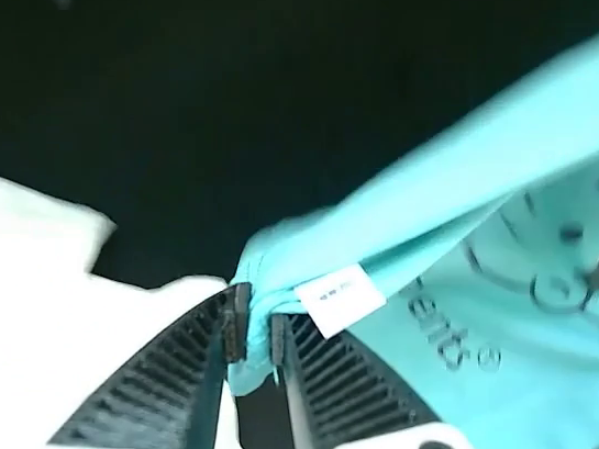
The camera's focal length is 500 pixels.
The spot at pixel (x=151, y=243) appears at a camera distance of 22.6 centimetres.
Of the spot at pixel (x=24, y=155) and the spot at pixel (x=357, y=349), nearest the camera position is the spot at pixel (x=357, y=349).
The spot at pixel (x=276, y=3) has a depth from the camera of 21.0 centimetres.
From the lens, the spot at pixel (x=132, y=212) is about 22.5 centimetres away.
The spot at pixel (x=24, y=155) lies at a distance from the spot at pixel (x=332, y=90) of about 14.0 centimetres.
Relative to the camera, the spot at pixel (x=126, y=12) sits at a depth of 21.6 centimetres.
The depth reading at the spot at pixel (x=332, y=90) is 21.2 centimetres.
